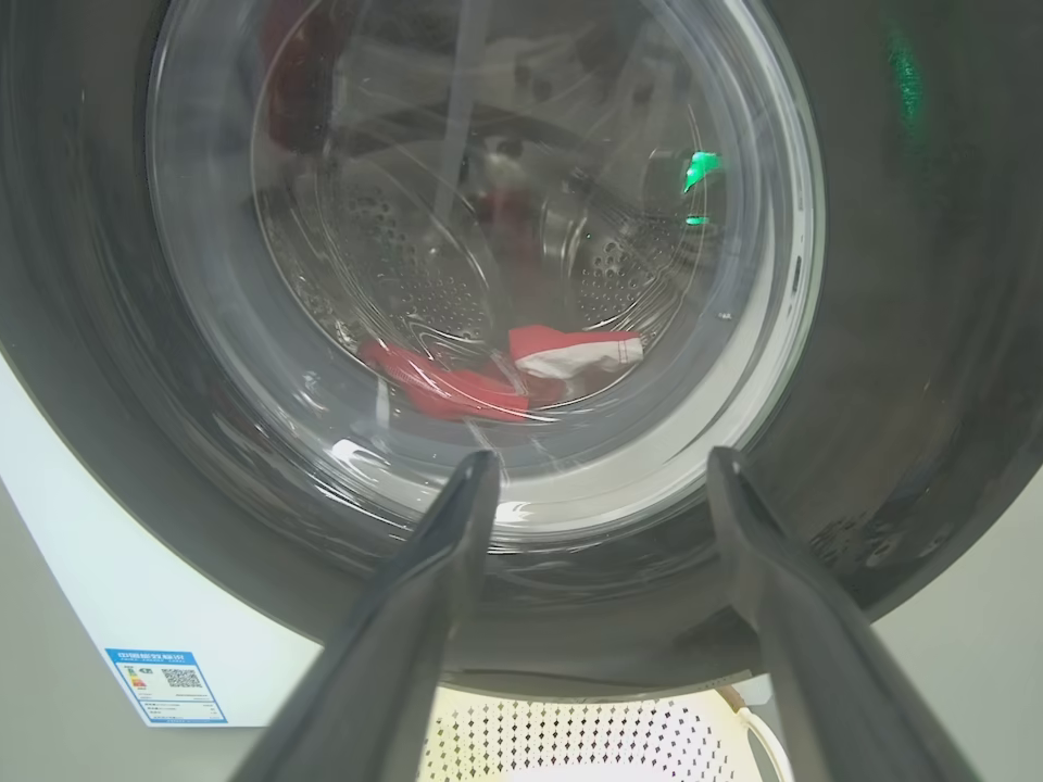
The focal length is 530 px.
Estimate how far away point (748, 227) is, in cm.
30.0
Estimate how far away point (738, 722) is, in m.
0.421
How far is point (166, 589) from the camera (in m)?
0.378
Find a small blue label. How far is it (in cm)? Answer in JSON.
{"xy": [167, 684], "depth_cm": 43.5}
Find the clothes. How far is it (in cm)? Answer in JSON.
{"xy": [460, 387], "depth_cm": 40.3}
